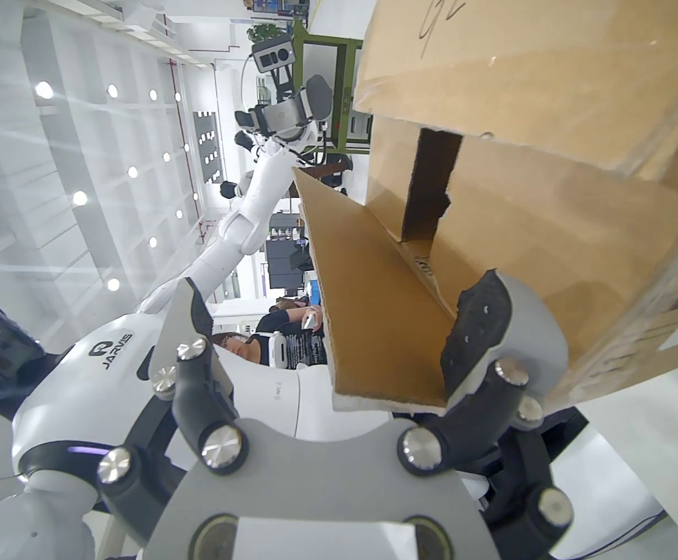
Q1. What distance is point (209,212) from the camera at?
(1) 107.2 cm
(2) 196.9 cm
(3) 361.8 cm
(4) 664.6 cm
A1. 4

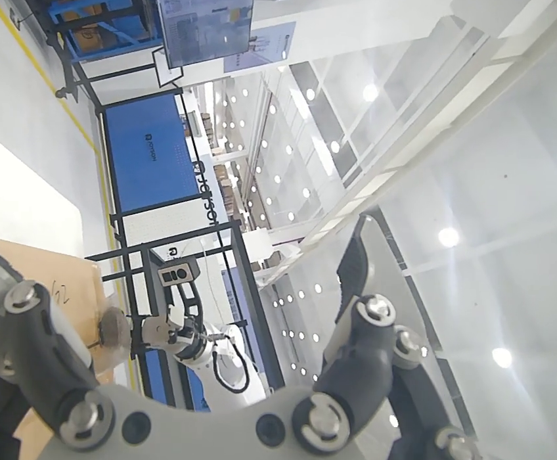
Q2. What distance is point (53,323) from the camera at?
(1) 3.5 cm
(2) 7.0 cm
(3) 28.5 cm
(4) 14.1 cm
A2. 2

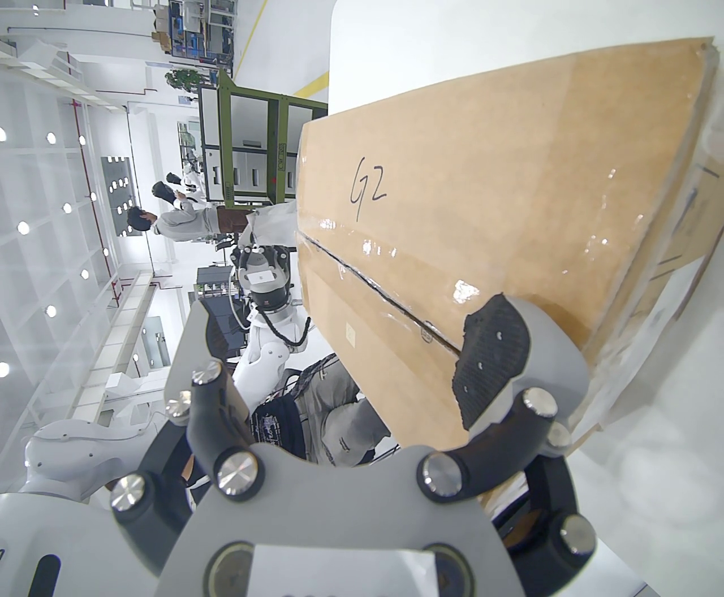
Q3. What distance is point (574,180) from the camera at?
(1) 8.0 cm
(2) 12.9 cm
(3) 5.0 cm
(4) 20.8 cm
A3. 1

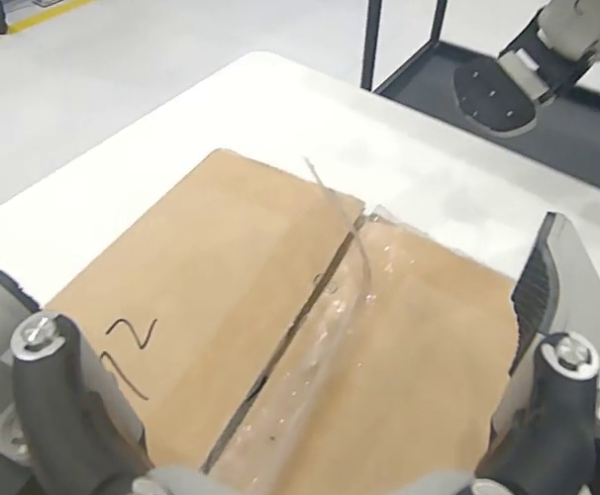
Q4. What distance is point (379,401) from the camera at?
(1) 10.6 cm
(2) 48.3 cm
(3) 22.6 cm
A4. 3

